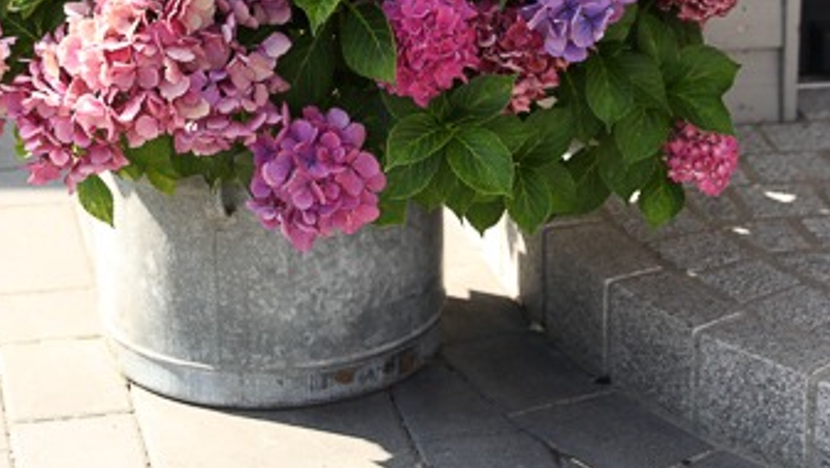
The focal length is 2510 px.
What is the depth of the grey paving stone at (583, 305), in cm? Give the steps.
Opposite edges: (615, 227), (555, 341)
Real span ~ 17.4 cm
Apparent span = sqrt((615 - 555)**2 + (341 - 227)**2) = 129 px
Distance from the camera = focal length * real span / apparent span = 2510 * 17.4 / 129 = 338.6 cm
